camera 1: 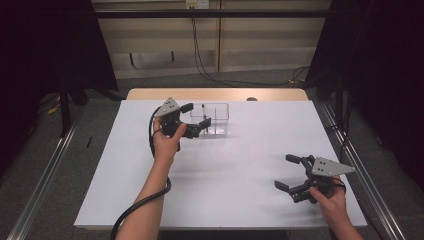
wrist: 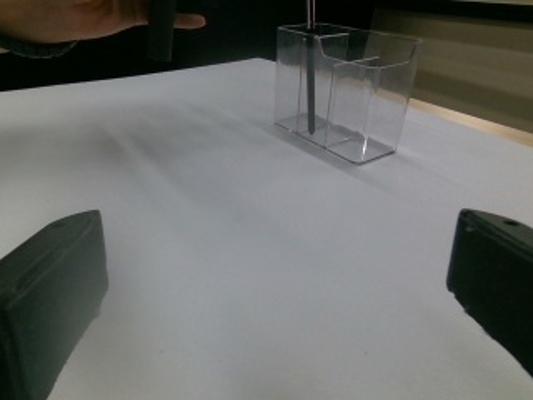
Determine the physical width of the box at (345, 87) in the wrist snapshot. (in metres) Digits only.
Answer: 0.130
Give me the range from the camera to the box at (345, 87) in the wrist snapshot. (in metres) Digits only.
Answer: 0.302
